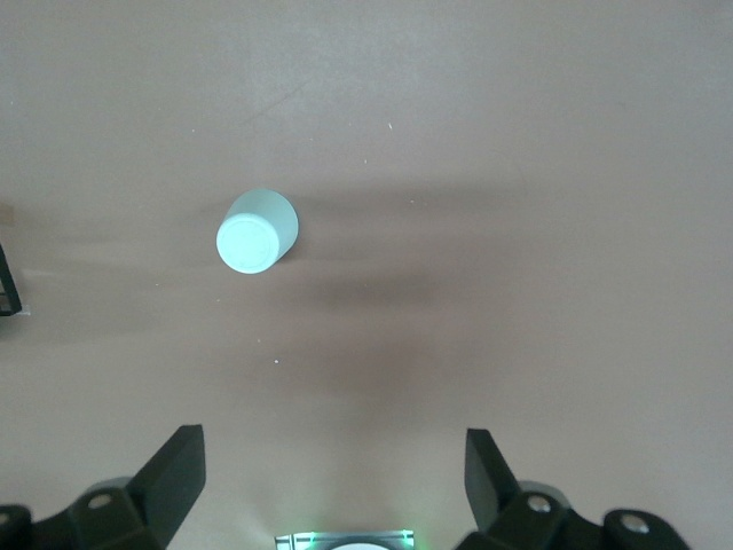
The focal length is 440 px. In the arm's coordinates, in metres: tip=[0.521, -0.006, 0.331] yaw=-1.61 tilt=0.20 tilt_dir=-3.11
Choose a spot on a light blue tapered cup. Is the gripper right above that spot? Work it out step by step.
Light blue tapered cup: pixel (258, 229)
Going straight down, the gripper lands at: (351, 237)
Error right in the picture ≈ -0.081 m
Error up in the picture ≈ 0.028 m
Picture right, in the arm's axes = (cos(yaw), sin(yaw)) = (cos(-1.61), sin(-1.61)) = (-0.039, -0.999)
Picture up, in the arm's axes = (-sin(yaw), cos(yaw)) = (0.999, -0.039)
Move = error right × picture right + error up × picture up = -0.081 × (-0.039, -0.999) + 0.028 × (0.999, -0.039) = (0.031, 0.080) m
Target = tip + move = (0.521, -0.006) + (0.031, 0.080) = (0.552, 0.074) m
Length of the move = √(0.031² + 0.080²) = 0.086 m
Lined up (within 0.02 m)? 0.086 ≥ 0.02, so no
